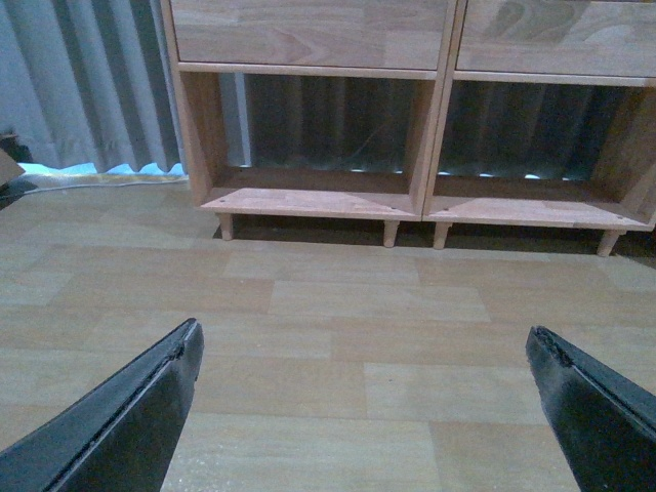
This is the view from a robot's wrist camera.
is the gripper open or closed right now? it's open
Which one is closer up, the spot at pixel (83,91) or the spot at (407,47)? Answer in a sentence. I'd say the spot at (407,47).
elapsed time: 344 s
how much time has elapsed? 344 seconds have elapsed.
Depth estimate for the spot at (216,477), please. Tell me briefly. Depth: 58.9 centimeters.
Which of the spot at (341,196) or the spot at (584,322) is the shorter distance from the camera? Tell me briefly. The spot at (584,322), it seems.
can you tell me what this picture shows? a view over a pale wood-look floor with two dark gripper fingers in the lower corners, and light wooden cabinets on short legs standing in front of a grey-blue curtain.
